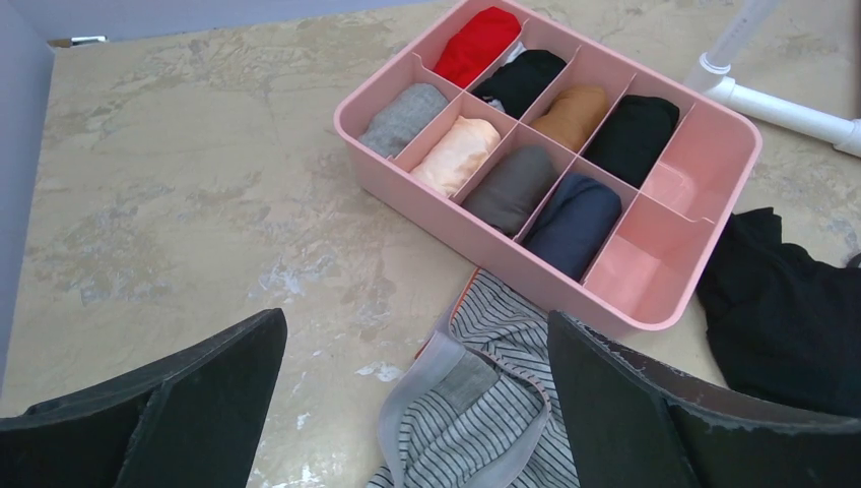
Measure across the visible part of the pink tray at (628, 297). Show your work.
True size ≈ 30.7 cm
Edges: (374, 75), (712, 247)
Size in pixels = sqrt((712 - 374)^2 + (247 - 75)^2) = 379 px
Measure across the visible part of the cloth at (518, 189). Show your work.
True size ≈ 4.9 cm
Edges: (492, 169), (538, 204)
Size in pixels = sqrt((538 - 492)^2 + (204 - 169)^2) = 58 px
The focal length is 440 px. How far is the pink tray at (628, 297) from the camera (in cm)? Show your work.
Depth = focal length * true size / size in pixels = 440 * 30.7 / 379 = 35.6 cm
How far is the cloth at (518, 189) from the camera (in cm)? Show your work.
Depth = focal length * true size / size in pixels = 440 * 4.9 / 58 = 37.2 cm
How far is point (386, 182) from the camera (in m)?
0.371
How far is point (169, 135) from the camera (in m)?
0.449
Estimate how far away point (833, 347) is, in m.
0.334
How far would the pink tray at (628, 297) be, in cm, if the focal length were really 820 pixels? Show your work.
Depth = focal length * true size / size in pixels = 820 * 30.7 / 379 = 66.4 cm
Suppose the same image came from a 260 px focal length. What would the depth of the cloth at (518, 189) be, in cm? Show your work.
Depth = focal length * true size / size in pixels = 260 * 4.9 / 58 = 22.0 cm
